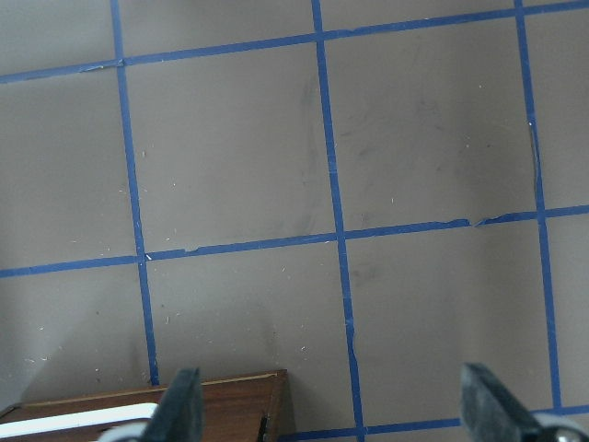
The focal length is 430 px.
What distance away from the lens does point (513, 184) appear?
50.4cm

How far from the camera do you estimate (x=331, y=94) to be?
1.665 ft

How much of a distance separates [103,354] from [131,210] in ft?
0.594

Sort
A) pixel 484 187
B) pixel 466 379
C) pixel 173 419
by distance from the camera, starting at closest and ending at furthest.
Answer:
1. pixel 173 419
2. pixel 466 379
3. pixel 484 187

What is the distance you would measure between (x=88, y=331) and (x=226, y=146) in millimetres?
283

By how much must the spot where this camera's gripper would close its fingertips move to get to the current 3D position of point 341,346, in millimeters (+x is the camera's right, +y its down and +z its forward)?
(44, 92, 356)

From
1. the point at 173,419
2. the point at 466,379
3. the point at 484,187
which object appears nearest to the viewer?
the point at 173,419

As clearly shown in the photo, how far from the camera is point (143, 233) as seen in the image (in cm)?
52.0

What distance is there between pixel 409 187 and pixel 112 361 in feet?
1.378

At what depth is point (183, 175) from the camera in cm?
51.6

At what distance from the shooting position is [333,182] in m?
0.511

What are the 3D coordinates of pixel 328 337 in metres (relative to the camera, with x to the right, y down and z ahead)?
(0.039, 0.139, 0.516)

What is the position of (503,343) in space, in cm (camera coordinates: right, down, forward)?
(24.9, 14.4, 51.0)

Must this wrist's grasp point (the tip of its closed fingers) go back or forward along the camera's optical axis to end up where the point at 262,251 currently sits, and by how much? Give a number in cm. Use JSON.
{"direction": "forward", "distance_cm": 35.6}

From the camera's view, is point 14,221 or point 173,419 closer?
point 173,419

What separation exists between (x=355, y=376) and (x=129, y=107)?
1.393 feet

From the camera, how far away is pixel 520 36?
1.635 ft

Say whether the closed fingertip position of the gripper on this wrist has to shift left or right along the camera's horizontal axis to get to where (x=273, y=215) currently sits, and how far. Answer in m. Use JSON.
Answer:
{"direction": "left", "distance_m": 0.038}

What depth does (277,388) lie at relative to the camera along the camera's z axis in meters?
0.467

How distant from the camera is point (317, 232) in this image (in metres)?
0.513

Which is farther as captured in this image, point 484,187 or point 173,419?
point 484,187

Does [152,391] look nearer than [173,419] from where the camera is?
No

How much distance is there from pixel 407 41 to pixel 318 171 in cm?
18.4

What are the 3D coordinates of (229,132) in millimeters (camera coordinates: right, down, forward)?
(-79, -108, 513)

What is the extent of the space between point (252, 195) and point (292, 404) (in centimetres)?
25.8

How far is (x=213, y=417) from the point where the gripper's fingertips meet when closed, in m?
0.308

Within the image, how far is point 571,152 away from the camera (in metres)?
0.501
